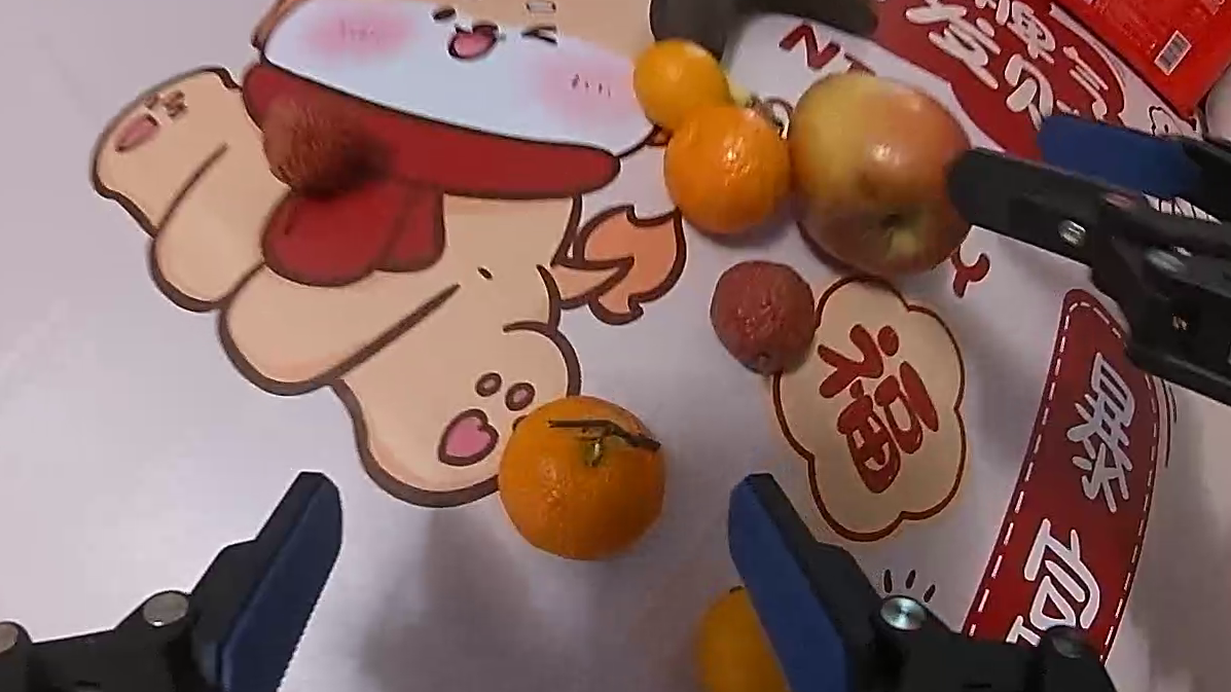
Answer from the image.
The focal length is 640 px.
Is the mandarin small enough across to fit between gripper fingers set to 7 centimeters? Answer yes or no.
Yes
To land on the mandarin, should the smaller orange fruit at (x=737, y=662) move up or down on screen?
Up
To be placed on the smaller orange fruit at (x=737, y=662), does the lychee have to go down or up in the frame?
Down
